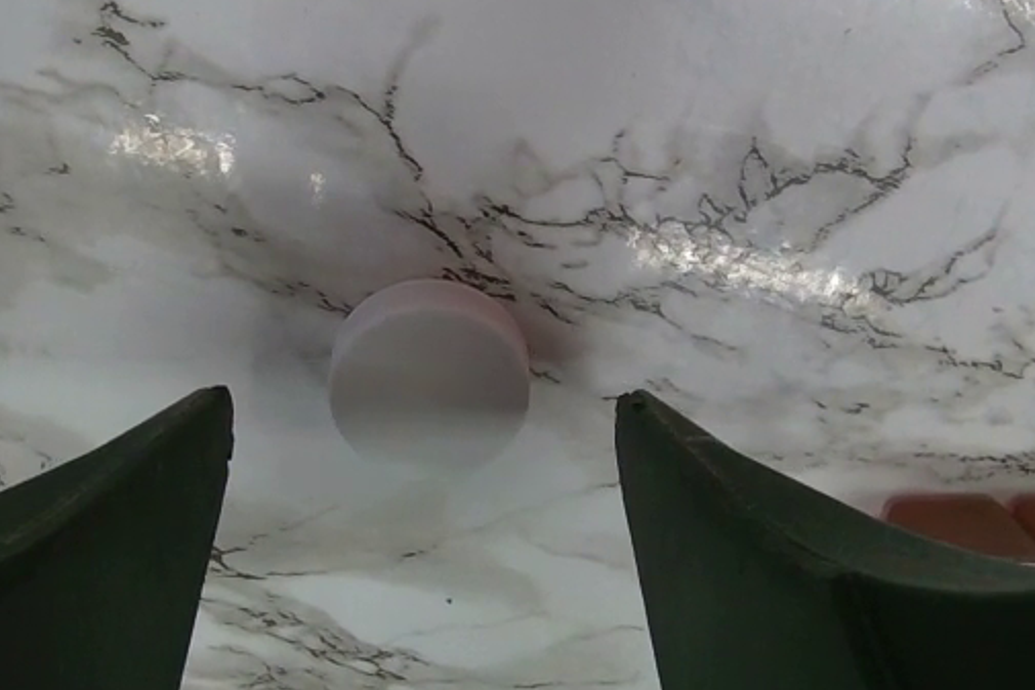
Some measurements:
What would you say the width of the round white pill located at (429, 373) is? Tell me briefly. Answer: Around 0.038 metres across.
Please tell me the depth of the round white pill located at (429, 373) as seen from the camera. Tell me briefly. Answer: The depth is 0.152 metres.
